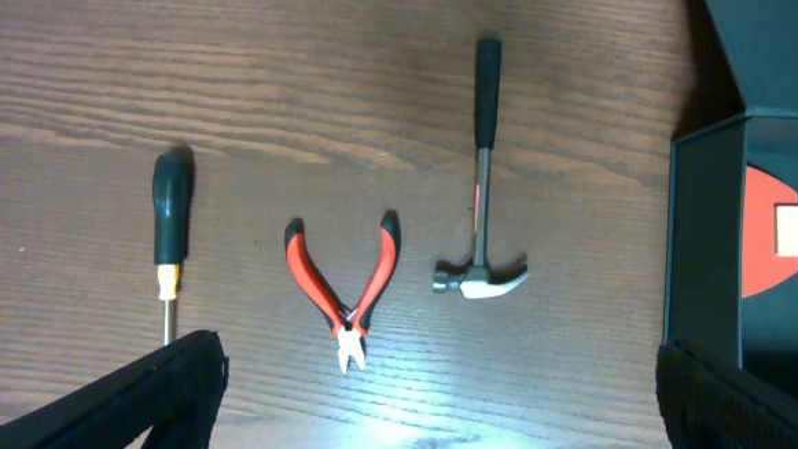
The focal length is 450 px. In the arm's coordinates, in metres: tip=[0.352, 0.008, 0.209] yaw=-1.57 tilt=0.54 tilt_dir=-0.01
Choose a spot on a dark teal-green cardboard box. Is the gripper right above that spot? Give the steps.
Dark teal-green cardboard box: at (791, 4)
Where the gripper would land: (438, 277)
Error right in the image ≈ 0.227 m
Error up in the image ≈ 0.181 m
Image right, in the arm's axes = (cos(yaw), sin(yaw)) = (cos(-1.57), sin(-1.57)) = (0.001, -1.000)
Image up, in the arm's axes = (-sin(yaw), cos(yaw)) = (1.000, 0.001)
Move = error right * image right + error up * image up = 0.227 * (0.001, -1.000) + 0.181 * (1.000, 0.001) = (0.181, -0.227) m
Target = tip + move = (0.352, 0.008) + (0.181, -0.227) = (0.533, -0.219) m
Length of the move = sqrt(0.181^2 + (-0.227)^2) = 0.290 m
Lined up (within 0.02 m)? 0.290 >= 0.02, so no
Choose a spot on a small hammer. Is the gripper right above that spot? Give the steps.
Small hammer: at (474, 282)
Where the gripper would land: (438, 277)
Error right in the image ≈ 0.024 m
Error up in the image ≈ -0.002 m
Image right, in the arm's axes = (cos(yaw), sin(yaw)) = (cos(-1.57), sin(-1.57)) = (0.001, -1.000)
Image up, in the arm's axes = (-sin(yaw), cos(yaw)) = (1.000, 0.001)
Move = error right * image right + error up * image up = 0.024 * (0.001, -1.000) + (-0.002) * (1.000, 0.001) = (-0.002, -0.024) m
Target = tip + move = (0.352, 0.008) + (-0.002, -0.024) = (0.350, -0.016) m
Length of the move = sqrt((-0.002)^2 + (-0.024)^2) = 0.024 m
Lined up (within 0.02 m)? 0.024 >= 0.02, so no
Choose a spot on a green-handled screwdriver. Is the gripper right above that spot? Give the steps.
Green-handled screwdriver: at (172, 175)
Where the gripper would land: (438, 277)
Error right in the image ≈ -0.182 m
Error up in the image ≈ 0.067 m
Image right, in the arm's axes = (cos(yaw), sin(yaw)) = (cos(-1.57), sin(-1.57)) = (0.001, -1.000)
Image up, in the arm's axes = (-sin(yaw), cos(yaw)) = (1.000, 0.001)
Move = error right * image right + error up * image up = -0.182 * (0.001, -1.000) + 0.067 * (1.000, 0.001) = (0.067, 0.182) m
Target = tip + move = (0.352, 0.008) + (0.067, 0.182) = (0.419, 0.190) m
Length of the move = sqrt(0.067^2 + 0.182^2) = 0.194 m
Lined up (within 0.02 m)? 0.194 >= 0.02, so no
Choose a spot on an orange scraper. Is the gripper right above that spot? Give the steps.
Orange scraper: at (791, 229)
Where the gripper would land: (438, 277)
Error right in the image ≈ 0.233 m
Error up in the image ≈ 0.035 m
Image right, in the arm's axes = (cos(yaw), sin(yaw)) = (cos(-1.57), sin(-1.57)) = (0.001, -1.000)
Image up, in the arm's axes = (-sin(yaw), cos(yaw)) = (1.000, 0.001)
Move = error right * image right + error up * image up = 0.233 * (0.001, -1.000) + 0.035 * (1.000, 0.001) = (0.035, -0.233) m
Target = tip + move = (0.352, 0.008) + (0.035, -0.233) = (0.387, -0.225) m
Length of the move = sqrt(0.035^2 + (-0.233)^2) = 0.236 m
Lined up (within 0.02 m)? 0.236 >= 0.02, so no
